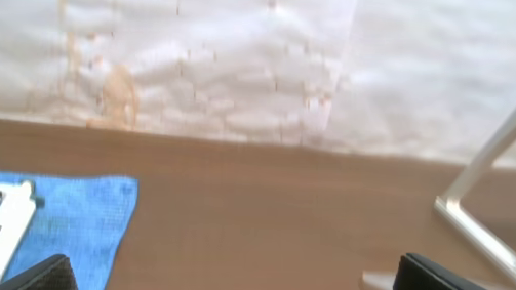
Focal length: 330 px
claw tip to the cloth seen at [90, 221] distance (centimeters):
32.1
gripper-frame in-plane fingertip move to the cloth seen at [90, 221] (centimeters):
16.9 to the left and 16.4 down
